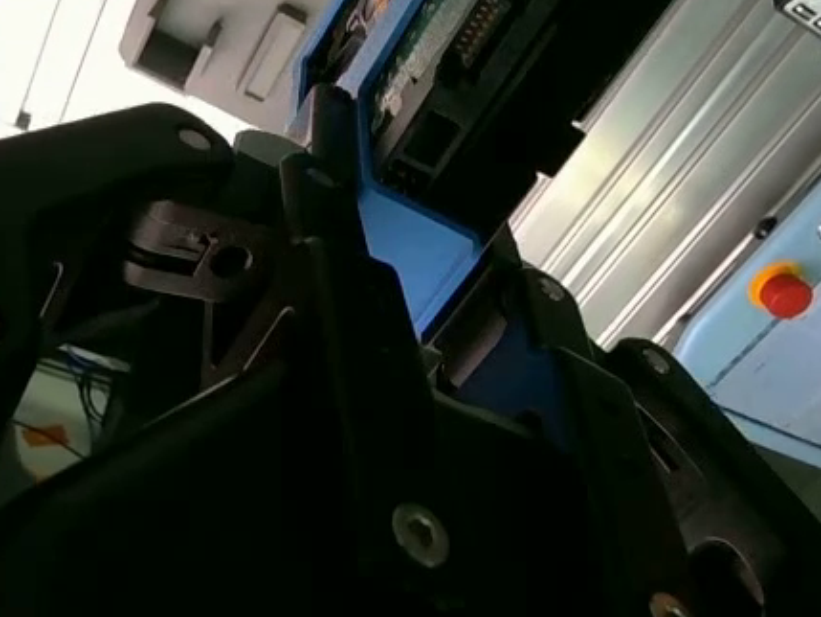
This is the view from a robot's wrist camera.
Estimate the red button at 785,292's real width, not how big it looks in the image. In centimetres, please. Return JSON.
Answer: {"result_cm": 3.6}
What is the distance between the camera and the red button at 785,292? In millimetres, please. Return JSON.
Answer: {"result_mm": 481}
